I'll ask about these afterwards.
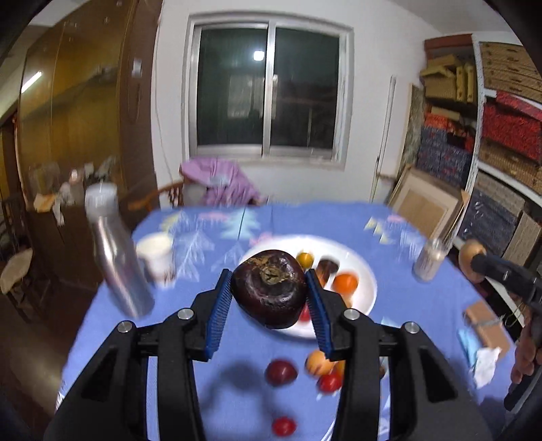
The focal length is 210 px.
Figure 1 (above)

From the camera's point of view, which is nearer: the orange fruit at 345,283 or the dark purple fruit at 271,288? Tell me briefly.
That would be the dark purple fruit.
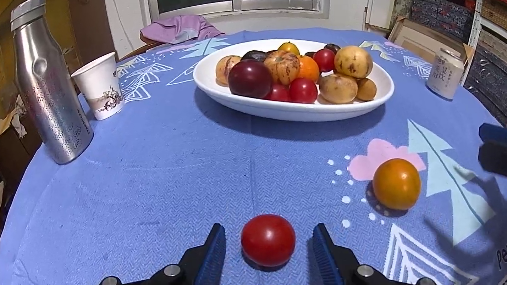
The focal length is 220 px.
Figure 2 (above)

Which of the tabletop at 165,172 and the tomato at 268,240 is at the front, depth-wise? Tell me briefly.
The tomato, it seems.
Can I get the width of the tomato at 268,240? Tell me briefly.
Just about 3.0cm.
